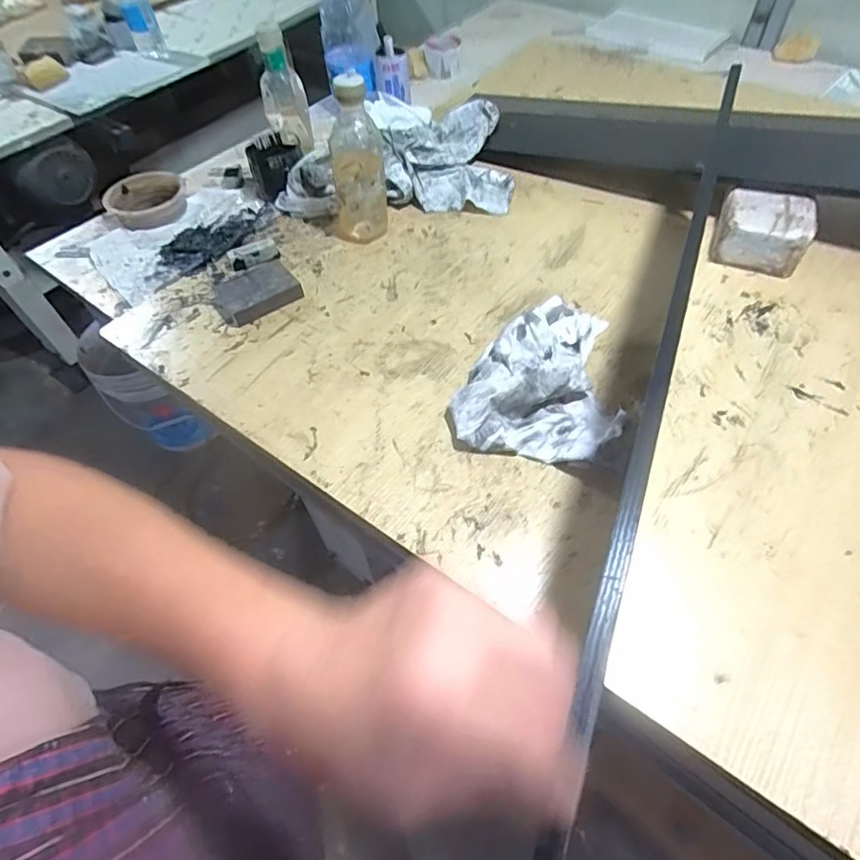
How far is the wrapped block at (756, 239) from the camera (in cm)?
74.2
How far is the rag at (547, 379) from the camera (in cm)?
61.8
